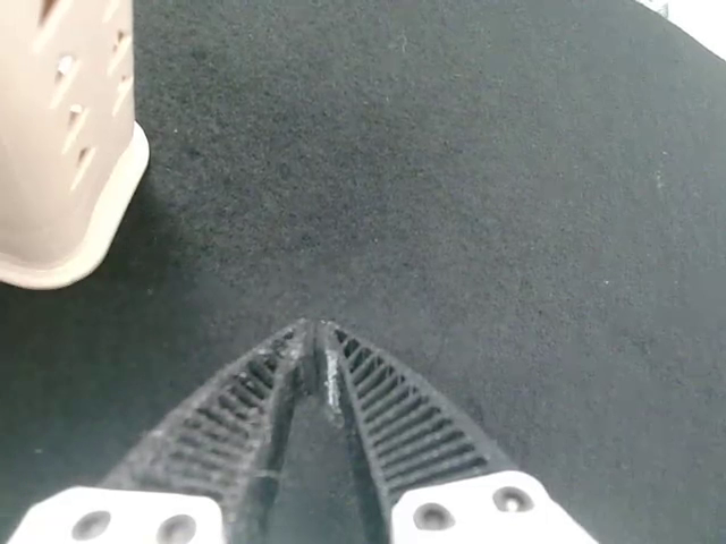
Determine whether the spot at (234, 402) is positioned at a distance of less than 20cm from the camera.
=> Yes.
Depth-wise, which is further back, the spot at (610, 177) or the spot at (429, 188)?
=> The spot at (610, 177).
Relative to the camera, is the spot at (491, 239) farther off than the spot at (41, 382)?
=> Yes.
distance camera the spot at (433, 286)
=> 24.4cm.
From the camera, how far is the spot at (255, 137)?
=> 24.3cm.
